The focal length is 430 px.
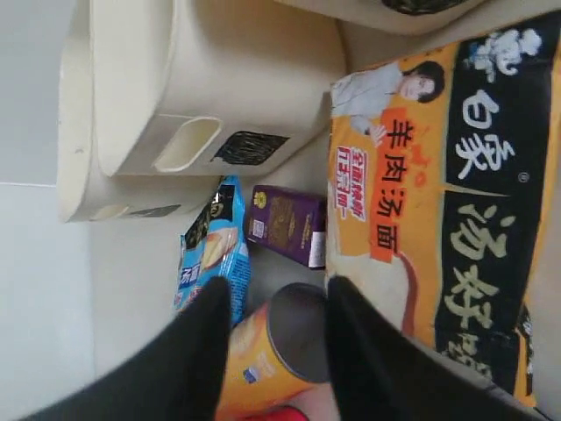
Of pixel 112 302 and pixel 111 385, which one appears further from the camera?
pixel 112 302

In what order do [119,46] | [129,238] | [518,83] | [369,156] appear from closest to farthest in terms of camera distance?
[518,83] < [369,156] < [119,46] < [129,238]

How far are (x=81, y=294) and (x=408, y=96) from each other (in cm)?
94.9

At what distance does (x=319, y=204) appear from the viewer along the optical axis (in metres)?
0.309

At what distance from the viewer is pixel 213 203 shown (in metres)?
0.415

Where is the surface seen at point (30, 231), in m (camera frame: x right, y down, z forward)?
(-0.521, 0.082, 0.917)

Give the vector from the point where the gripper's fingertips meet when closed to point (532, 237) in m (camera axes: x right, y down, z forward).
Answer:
(0.106, -0.013, 0.060)

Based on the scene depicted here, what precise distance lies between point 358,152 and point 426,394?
203 millimetres

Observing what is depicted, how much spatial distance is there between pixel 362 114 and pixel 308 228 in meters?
0.093

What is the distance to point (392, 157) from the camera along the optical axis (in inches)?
9.45

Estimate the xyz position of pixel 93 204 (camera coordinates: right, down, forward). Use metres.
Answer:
(-0.178, 0.012, 0.418)

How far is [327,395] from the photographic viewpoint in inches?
12.86

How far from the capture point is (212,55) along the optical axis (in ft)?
0.877

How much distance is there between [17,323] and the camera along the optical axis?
880 mm

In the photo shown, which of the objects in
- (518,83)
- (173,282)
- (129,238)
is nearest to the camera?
(518,83)

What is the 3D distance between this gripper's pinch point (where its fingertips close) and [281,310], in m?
0.194

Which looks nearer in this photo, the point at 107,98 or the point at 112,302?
the point at 107,98

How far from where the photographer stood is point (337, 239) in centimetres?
27.4

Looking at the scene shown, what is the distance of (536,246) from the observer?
0.593 ft

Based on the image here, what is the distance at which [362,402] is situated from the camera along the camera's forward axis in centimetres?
10.1

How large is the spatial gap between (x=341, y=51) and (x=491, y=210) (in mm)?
191

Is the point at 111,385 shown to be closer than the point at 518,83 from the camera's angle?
Yes

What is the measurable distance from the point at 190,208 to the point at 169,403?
437mm

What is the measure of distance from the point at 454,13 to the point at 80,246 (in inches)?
37.45

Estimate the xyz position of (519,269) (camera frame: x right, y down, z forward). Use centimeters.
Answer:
(10.2, 3.3, 18.4)

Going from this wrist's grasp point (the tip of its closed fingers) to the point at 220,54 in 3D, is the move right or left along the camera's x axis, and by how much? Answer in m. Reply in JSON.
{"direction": "left", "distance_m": 0.035}

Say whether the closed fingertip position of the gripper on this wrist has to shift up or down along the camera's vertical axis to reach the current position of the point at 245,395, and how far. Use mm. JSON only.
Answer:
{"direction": "down", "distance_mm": 118}
